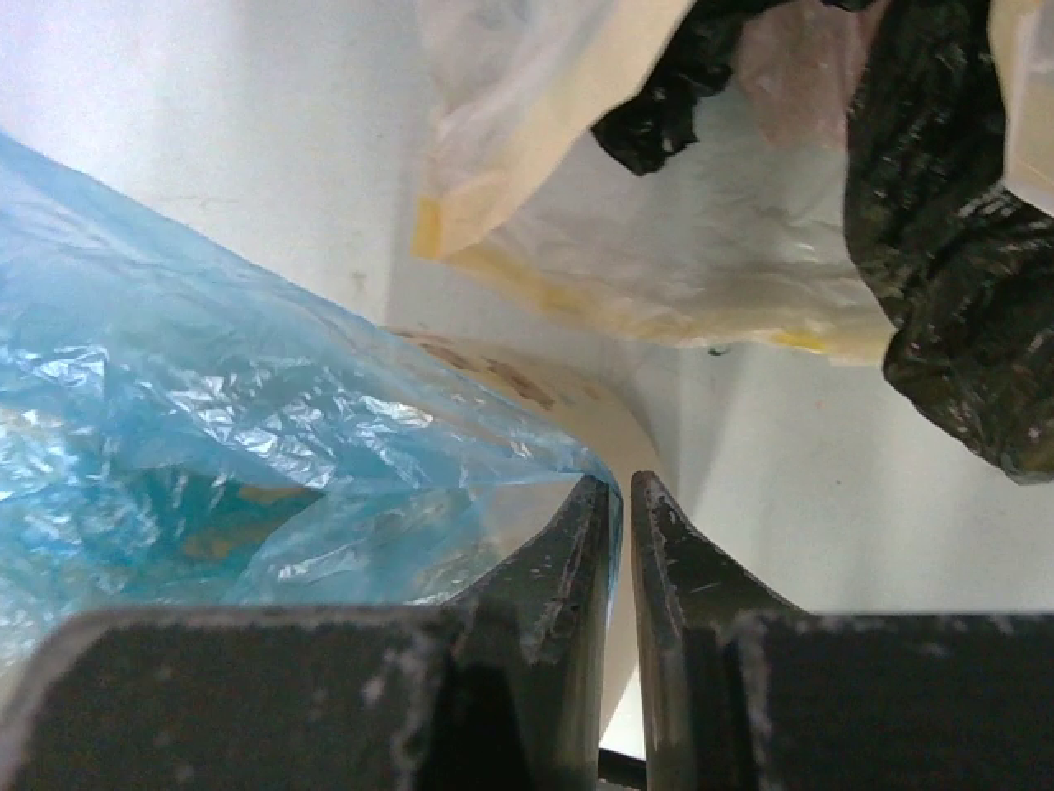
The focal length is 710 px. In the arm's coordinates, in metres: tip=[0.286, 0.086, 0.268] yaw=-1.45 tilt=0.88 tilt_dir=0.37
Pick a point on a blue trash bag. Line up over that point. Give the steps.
Blue trash bag: pixel (140, 468)
Going straight down, the gripper lands at: (748, 405)
Error right in the image ≈ -0.156 m
Error up in the image ≈ -0.008 m
Image right, in the arm's axes = (cos(yaw), sin(yaw)) = (cos(-1.45), sin(-1.45)) = (0.121, -0.993)
Image up, in the arm's axes = (-sin(yaw), cos(yaw)) = (0.993, 0.121)
Move = error right · image right + error up · image up = -0.156 · (0.121, -0.993) + (-0.008) · (0.993, 0.121) = (-0.027, 0.154) m
New position = tip + move = (0.286, 0.086) + (-0.027, 0.154) = (0.259, 0.240) m
Distance to move = √((-0.027)² + 0.154²) = 0.156 m
Lined up before the move (within 0.02 m)? 0.156 ≥ 0.02, so no
